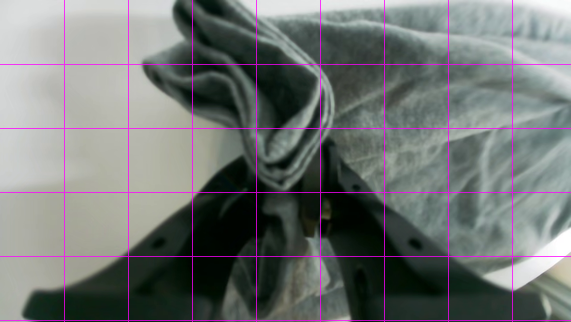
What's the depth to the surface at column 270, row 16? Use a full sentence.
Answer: The camera's distance to the surface at column 270, row 16 comes out to 4.4 inches.
